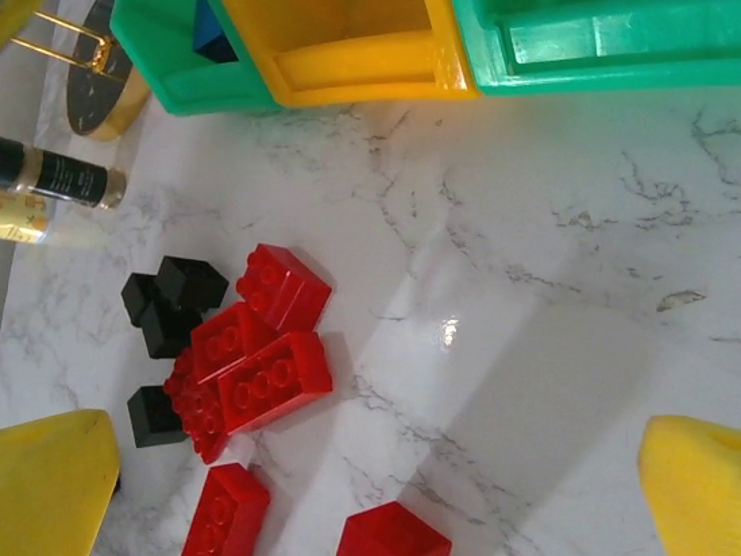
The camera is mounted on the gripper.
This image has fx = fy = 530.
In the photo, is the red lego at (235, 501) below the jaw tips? Yep.
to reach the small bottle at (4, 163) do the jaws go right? Nope.
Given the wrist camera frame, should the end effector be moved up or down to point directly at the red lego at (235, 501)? The answer is down.
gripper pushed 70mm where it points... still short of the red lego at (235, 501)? Yep.
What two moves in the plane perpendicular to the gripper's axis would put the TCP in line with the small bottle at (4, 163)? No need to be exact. The gripper should go 276mm left and 41mm down.
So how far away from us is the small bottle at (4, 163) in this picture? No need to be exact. Approximately 386mm.
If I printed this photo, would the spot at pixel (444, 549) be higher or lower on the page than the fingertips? The spot at pixel (444, 549) is lower in the photo.
